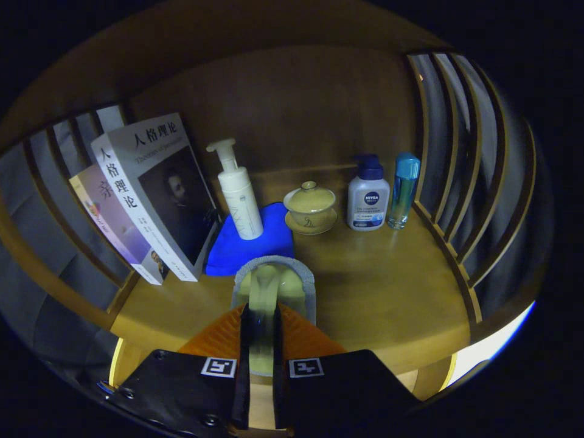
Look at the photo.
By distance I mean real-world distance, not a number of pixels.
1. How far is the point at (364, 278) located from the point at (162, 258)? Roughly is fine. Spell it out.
Twenty-eight centimetres.
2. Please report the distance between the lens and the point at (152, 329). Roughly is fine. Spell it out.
Nineteen centimetres.
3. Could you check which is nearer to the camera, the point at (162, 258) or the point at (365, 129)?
The point at (162, 258).
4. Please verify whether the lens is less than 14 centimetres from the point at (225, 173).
Nope.
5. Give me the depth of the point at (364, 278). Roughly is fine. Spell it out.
Twenty-four centimetres.
